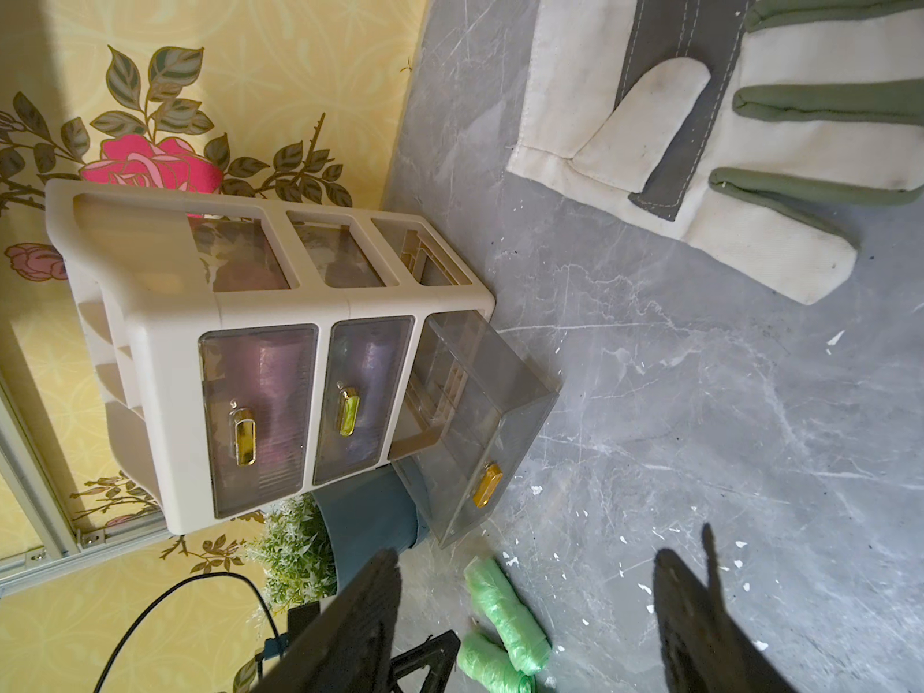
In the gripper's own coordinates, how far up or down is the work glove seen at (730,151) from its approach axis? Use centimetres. up: 8.3 centimetres
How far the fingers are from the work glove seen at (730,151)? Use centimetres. 22.5 centimetres
